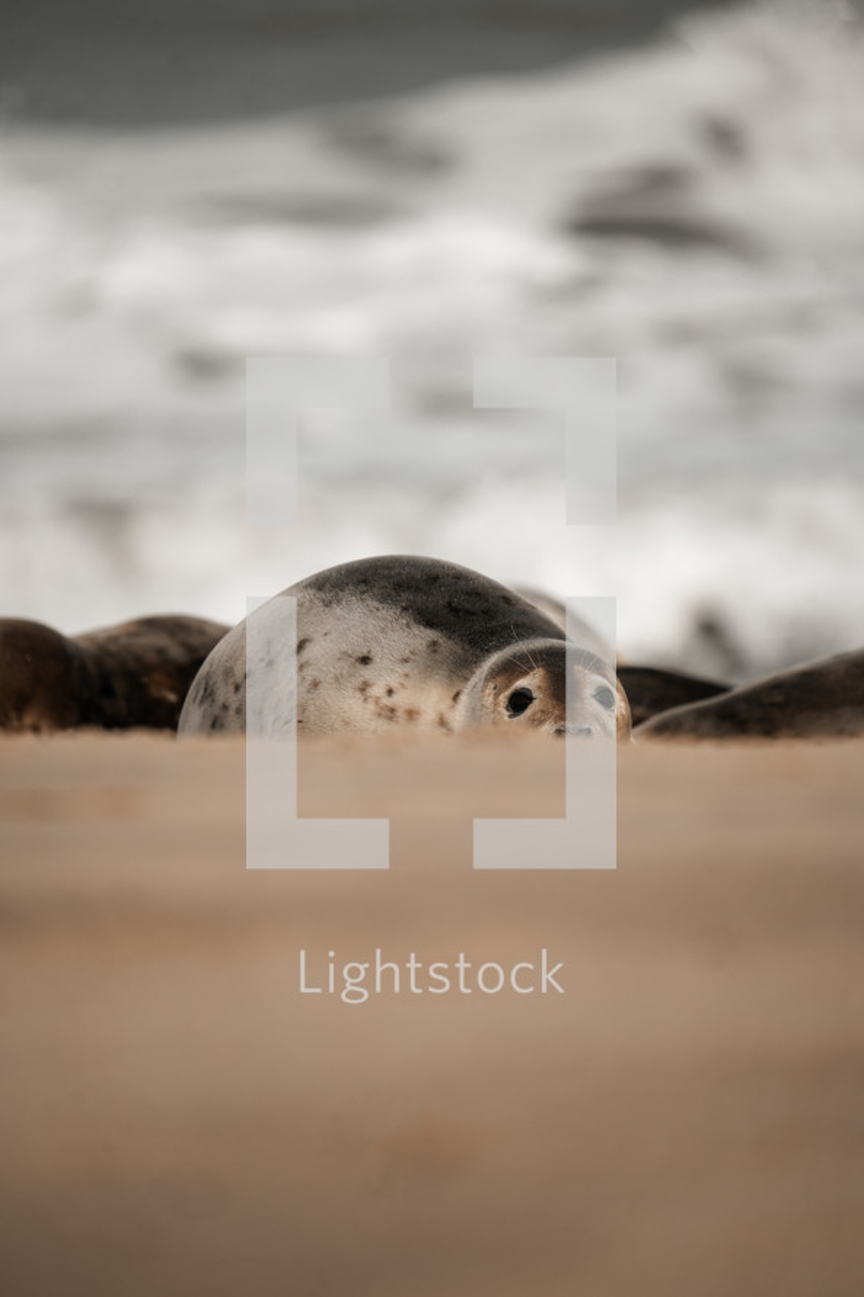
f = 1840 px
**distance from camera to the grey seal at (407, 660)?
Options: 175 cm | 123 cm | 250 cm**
250 cm

